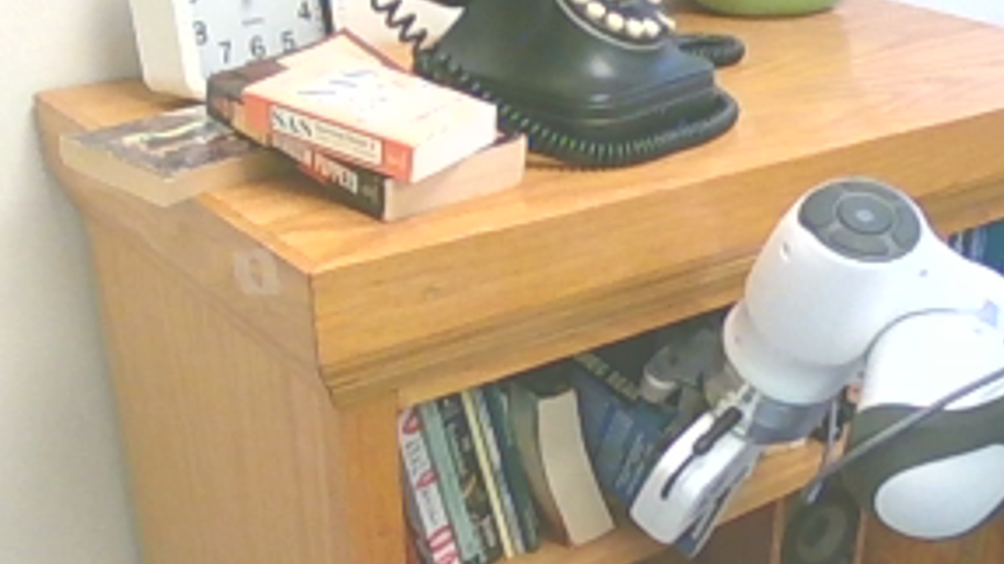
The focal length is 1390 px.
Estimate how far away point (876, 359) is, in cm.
83.6
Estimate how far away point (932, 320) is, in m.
0.82
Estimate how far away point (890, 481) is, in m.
0.78
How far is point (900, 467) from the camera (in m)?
0.78
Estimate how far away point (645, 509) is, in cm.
93.0
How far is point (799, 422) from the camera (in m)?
0.90
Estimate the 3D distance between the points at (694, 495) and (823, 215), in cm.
20.4
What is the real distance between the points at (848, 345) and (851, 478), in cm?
8.3
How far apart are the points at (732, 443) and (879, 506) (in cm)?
14.1
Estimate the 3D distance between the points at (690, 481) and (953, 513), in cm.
18.2
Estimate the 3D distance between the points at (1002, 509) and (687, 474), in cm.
20.4
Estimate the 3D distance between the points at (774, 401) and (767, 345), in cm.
4.4
